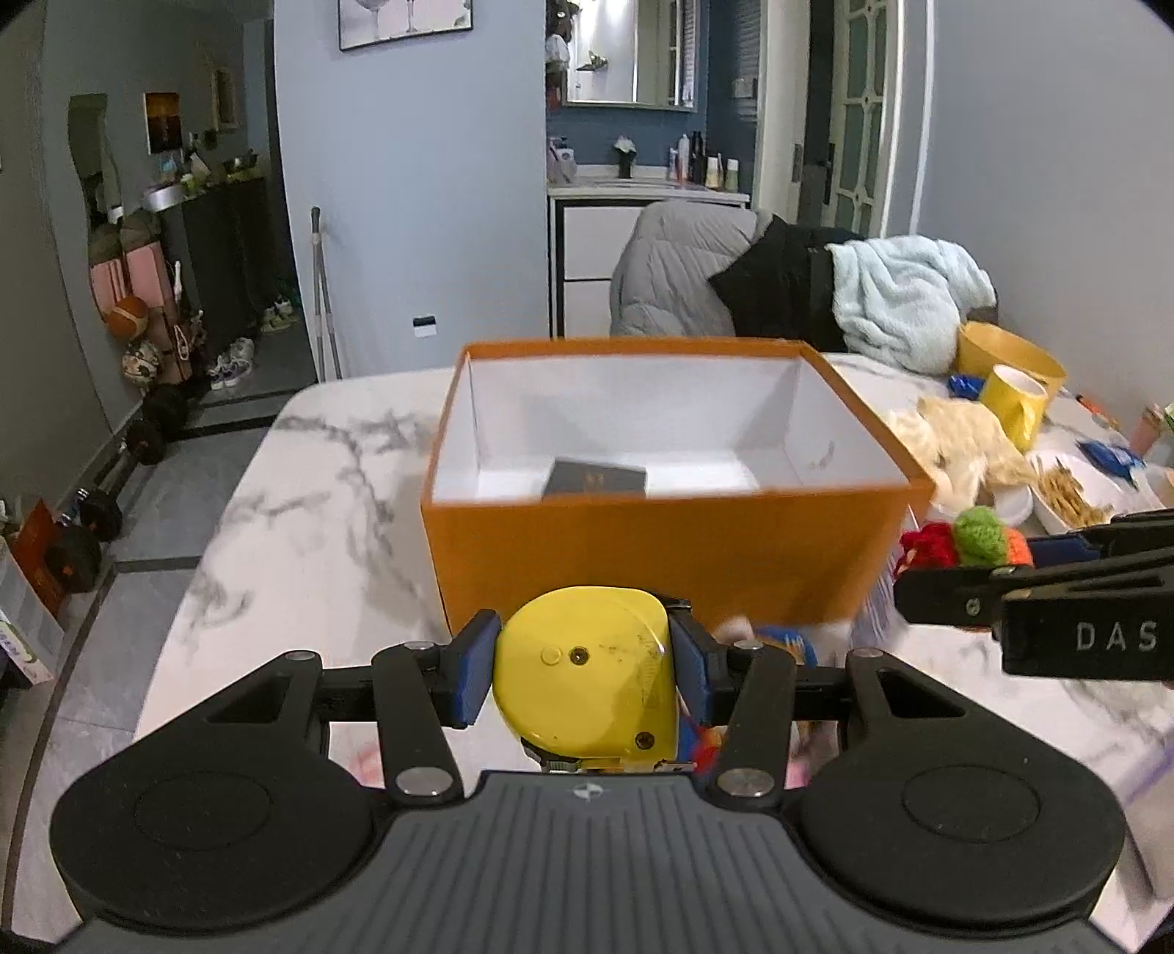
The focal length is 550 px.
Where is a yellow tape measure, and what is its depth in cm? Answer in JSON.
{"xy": [588, 672], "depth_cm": 11.9}
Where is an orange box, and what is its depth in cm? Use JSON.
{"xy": [661, 551], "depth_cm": 26.1}
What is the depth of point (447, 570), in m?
0.263
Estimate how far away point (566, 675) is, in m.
0.119
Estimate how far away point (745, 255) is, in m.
0.842
